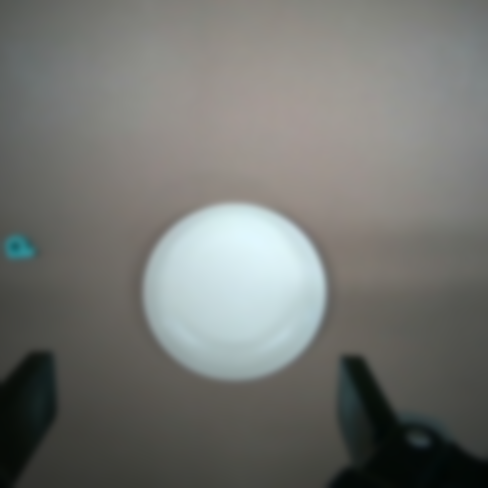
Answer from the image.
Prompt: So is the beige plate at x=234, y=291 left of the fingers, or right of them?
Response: Right

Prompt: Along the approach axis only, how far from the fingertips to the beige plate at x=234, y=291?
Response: About 370 mm

